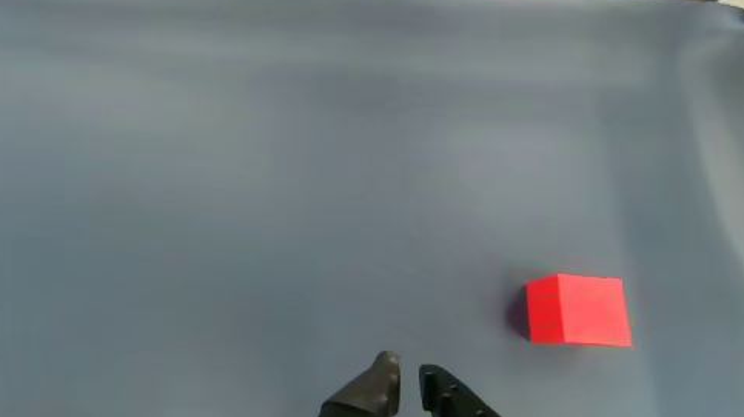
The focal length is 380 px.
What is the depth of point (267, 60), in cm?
24.4
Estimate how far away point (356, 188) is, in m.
0.229
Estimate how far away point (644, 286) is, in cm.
22.5
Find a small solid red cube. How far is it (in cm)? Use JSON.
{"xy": [581, 311], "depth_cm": 18.9}
